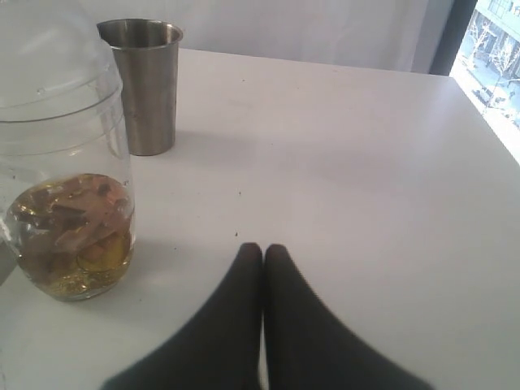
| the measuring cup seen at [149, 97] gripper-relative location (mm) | 106 to the left, then 8 up, then 300 forward |
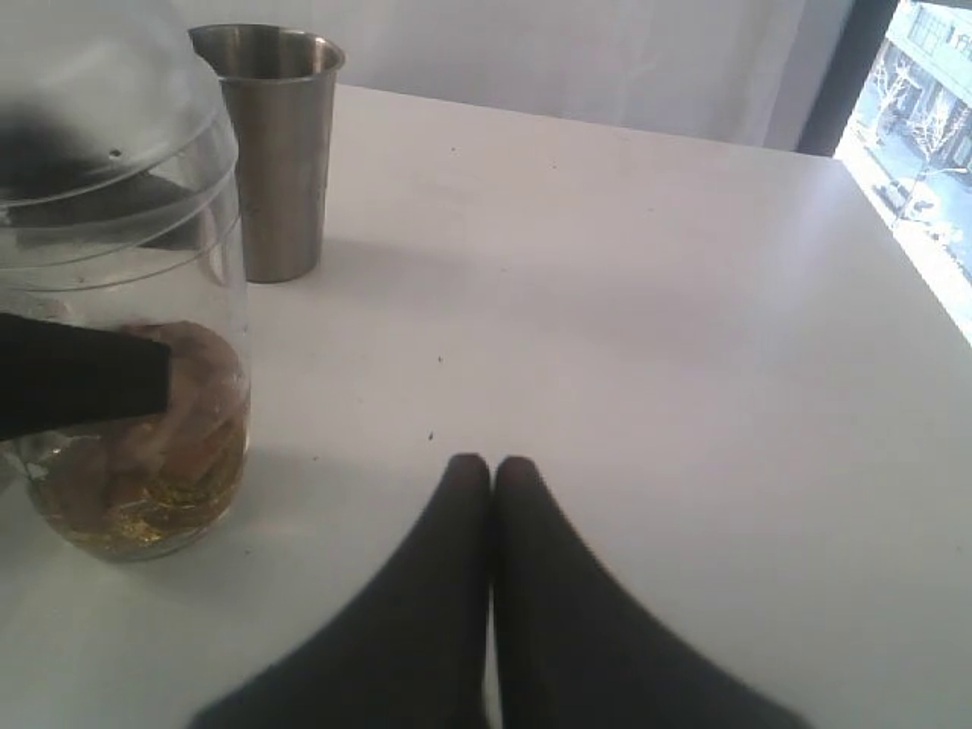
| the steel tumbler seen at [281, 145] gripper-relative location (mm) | 101 to the left, then 29 up, then 293 forward |
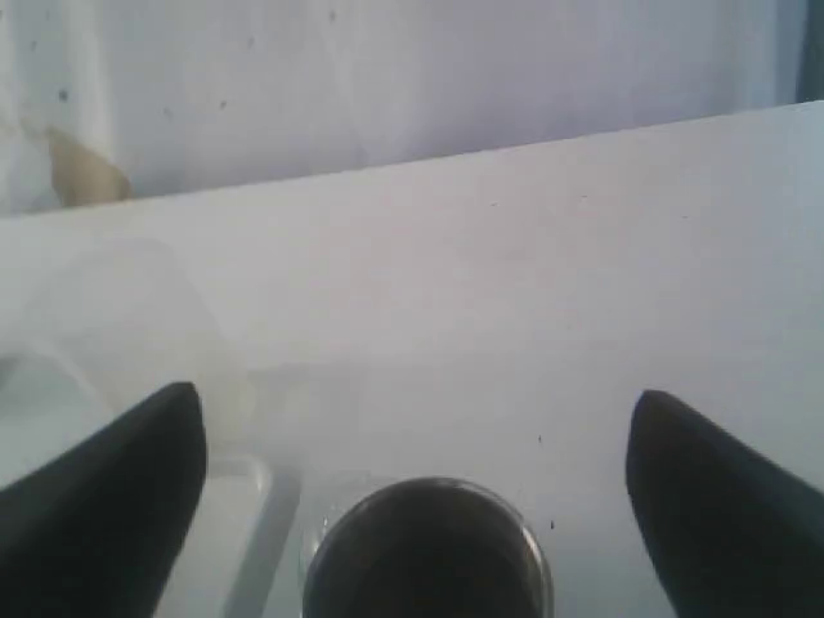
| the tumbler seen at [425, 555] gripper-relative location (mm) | 6 to the right, then 128 down, then 109 forward |
